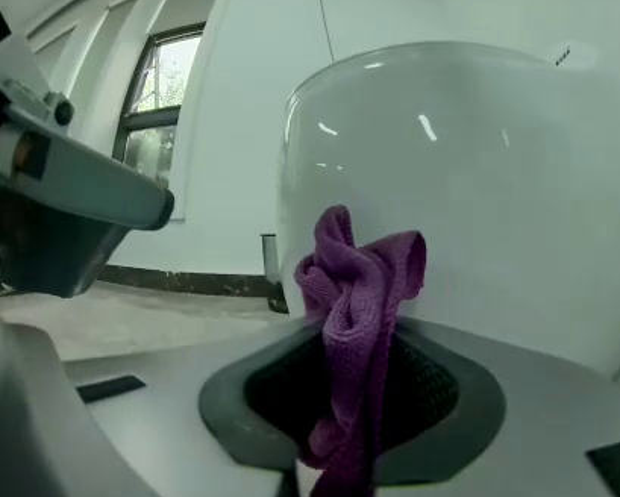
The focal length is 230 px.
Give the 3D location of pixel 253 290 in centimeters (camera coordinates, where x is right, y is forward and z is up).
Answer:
(-24.9, 104.7, -18.7)

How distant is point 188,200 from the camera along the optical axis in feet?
3.471

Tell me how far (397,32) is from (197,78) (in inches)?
46.24

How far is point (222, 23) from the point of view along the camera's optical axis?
99.0cm

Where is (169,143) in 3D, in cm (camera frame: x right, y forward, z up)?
(-101.3, 141.1, 67.9)

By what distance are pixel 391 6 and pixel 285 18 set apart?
67.6 cm

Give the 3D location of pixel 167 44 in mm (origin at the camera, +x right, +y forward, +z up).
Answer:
(-1316, 1366, 1611)

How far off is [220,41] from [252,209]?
104.7 centimetres

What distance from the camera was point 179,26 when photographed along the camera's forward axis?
119.3cm

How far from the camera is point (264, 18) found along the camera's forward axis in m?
0.958

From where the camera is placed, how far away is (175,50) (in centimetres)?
136.4

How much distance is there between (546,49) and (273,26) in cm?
136.8

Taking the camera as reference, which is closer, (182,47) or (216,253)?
(216,253)

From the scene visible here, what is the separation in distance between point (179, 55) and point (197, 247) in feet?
5.297

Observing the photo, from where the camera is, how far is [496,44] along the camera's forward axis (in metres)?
0.526

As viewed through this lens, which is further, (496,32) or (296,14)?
(296,14)

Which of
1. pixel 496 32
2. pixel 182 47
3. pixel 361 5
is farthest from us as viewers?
pixel 182 47

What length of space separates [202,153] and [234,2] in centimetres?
110.8

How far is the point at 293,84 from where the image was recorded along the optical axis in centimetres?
96.5

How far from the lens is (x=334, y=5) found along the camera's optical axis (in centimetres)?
90.1

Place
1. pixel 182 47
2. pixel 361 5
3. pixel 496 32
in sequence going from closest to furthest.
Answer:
pixel 496 32
pixel 361 5
pixel 182 47

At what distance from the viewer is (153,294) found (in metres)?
1.019

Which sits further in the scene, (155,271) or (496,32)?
(155,271)
